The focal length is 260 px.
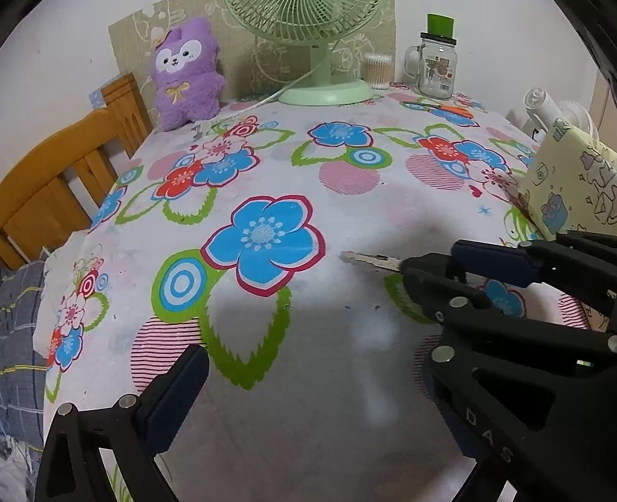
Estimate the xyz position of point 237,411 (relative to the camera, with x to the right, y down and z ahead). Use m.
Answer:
(-0.036, 0.078, 0.106)

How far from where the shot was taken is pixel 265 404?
108mm

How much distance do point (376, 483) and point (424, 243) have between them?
14.7cm

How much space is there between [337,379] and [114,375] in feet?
0.462

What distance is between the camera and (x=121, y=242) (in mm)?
199

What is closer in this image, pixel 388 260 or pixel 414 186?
pixel 388 260

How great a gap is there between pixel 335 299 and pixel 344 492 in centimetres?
10.3

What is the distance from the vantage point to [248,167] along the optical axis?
0.816 ft

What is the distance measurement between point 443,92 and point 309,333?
513mm

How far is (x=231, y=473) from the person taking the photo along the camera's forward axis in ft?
0.275

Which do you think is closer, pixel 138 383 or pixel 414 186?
pixel 138 383

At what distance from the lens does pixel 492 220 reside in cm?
17.5

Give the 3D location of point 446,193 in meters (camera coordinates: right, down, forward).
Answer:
(0.119, -0.052, 0.199)

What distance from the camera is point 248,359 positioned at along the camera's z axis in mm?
124

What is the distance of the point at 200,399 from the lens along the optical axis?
11.0 cm

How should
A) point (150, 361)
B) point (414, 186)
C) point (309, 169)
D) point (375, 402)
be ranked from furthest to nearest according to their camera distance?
point (309, 169) > point (414, 186) > point (150, 361) > point (375, 402)

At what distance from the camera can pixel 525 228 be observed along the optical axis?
0.168 metres

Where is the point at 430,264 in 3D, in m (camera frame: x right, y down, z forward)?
(0.067, 0.007, 0.131)

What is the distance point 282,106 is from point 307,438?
0.431 meters

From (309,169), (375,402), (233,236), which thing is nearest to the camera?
(375,402)

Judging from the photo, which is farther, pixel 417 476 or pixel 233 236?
pixel 233 236

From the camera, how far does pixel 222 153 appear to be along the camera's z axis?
0.279 meters

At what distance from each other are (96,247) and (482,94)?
91.1 cm
